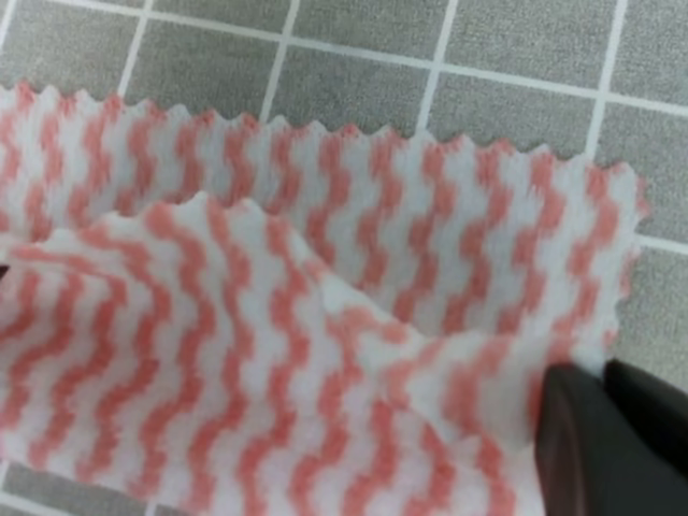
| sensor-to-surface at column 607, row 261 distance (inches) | 7.0 |
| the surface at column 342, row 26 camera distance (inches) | 7.8 |
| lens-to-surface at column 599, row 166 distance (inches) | 7.2 |
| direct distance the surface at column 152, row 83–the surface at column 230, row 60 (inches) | 1.0 |
